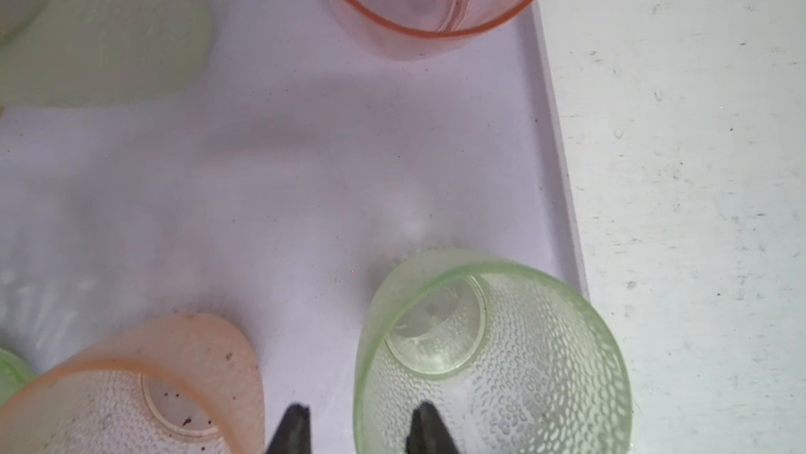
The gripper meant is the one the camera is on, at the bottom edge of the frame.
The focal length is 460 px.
depth at the tray seen at (272, 188):
19.4 cm
L/R offset from the jaws to the tray seen at (272, 188):
left by 3.4 cm
